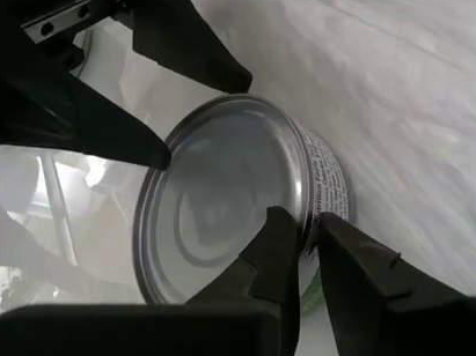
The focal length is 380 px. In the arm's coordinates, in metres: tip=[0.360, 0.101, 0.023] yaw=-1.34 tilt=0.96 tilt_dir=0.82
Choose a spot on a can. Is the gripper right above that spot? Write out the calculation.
Can: pixel (251, 163)
Where the gripper would land: (349, 237)
Error right in the picture ~ -0.018 m
Error up in the picture ~ 0.023 m
Picture right, in the arm's axes = (cos(yaw), sin(yaw)) = (cos(-1.34), sin(-1.34)) = (0.229, -0.973)
Picture up, in the arm's axes = (-sin(yaw), cos(yaw)) = (0.973, 0.229)
Move = error right * picture right + error up * picture up = -0.018 * (0.229, -0.973) + 0.023 * (0.973, 0.229) = (0.018, 0.023) m
Target = tip + move = (0.360, 0.101) + (0.018, 0.023) = (0.378, 0.124) m
Length of the move = sqrt(0.018**2 + 0.023**2) = 0.029 m
Lined up (within 0.02 m)? 0.029 >= 0.02, so no
